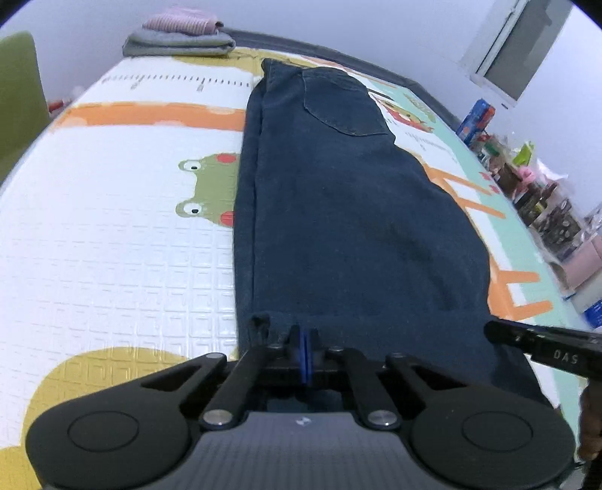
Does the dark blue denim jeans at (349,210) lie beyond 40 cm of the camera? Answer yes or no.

No.

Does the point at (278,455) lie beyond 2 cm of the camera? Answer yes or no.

Yes.

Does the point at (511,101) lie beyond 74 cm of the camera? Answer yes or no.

Yes.

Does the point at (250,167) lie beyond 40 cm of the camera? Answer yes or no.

No.

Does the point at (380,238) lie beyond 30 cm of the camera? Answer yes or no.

No.

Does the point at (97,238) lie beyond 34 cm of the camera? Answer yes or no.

No.

